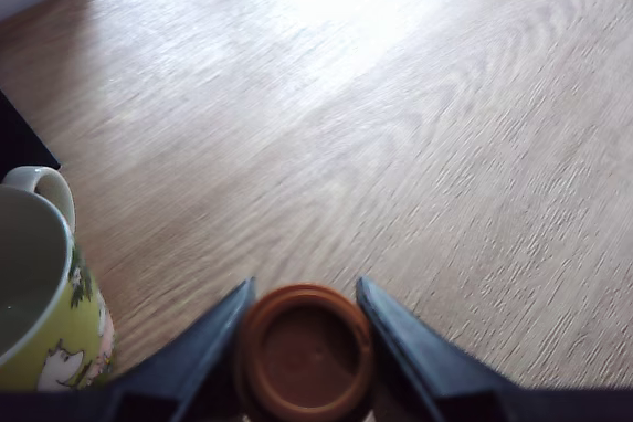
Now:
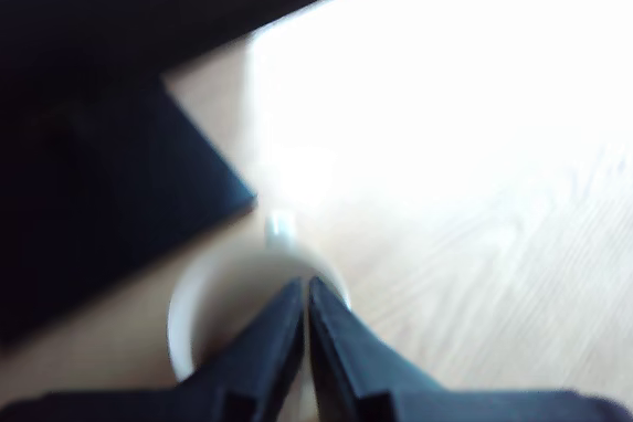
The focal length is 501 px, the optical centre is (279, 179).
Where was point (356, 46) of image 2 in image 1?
[196, 13]
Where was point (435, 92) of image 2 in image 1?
[274, 49]
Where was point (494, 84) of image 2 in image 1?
[336, 38]
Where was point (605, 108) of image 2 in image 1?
[448, 52]
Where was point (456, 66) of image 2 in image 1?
[299, 24]
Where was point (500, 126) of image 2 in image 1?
[338, 76]
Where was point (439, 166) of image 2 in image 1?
[268, 118]
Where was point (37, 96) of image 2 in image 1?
out of view
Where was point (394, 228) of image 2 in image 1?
[211, 184]
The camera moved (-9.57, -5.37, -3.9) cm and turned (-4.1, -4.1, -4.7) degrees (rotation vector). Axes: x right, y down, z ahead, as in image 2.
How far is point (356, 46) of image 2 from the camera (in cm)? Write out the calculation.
In image 1: (196, 13)
Lens distortion: small
With the camera's turn undone = (196, 13) rotated by (4.1, 4.1, 4.7) degrees = (246, -31)
Disparity in x = 246 - 356 = -110 px
Pixels from centre = 246 - 279 = -33 px
Depth = (focal length * move right - pixels from centre * move ahead) / disparity = (501 * (-9.57) - (-33) * (-3.9)) / (-110) = (-4794.57 - 128.7) / (-110) = -4923.27 / (-110) = 44.8 cm
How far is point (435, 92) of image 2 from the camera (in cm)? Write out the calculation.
In image 1: (274, 49)
Lens distortion: small
With the camera's turn undone = (274, 49) rotated by (4.1, 4.1, 4.7) degrees = (323, 11)
Disparity in x = 323 - 435 = -112 px
Pixels from centre = 323 - 279 = 44 px
Depth = (focal length * move right - pixels from centre * move ahead) / disparity = (501 * (-9.57) - 44 * (-3.9)) / (-112) = (-4794.57 - (-171.6)) / (-112) = -4622.97 / (-112) = 41.3 cm
